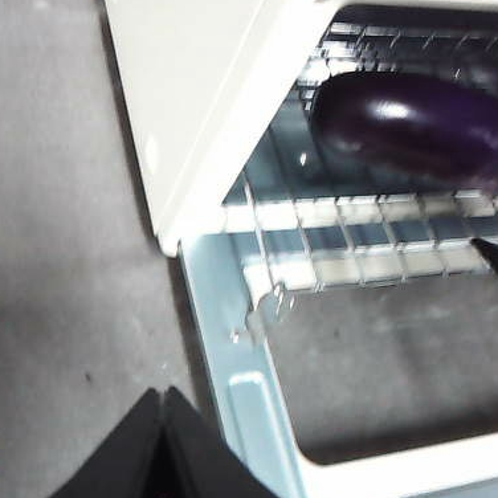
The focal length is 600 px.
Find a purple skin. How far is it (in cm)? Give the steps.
Pixel: (416, 125)
Edges: (440, 178), (464, 87)
Size in pixels = √((464 − 440)² + (178 − 87)²) = 94 px
Real size ≈ 3.8 cm
Depth = focal length × real size / size in pixels = 600 × 3.8 / 94 = 24.3 cm
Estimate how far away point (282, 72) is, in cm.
20.4
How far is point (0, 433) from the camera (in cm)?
28.5
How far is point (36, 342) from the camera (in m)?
0.309
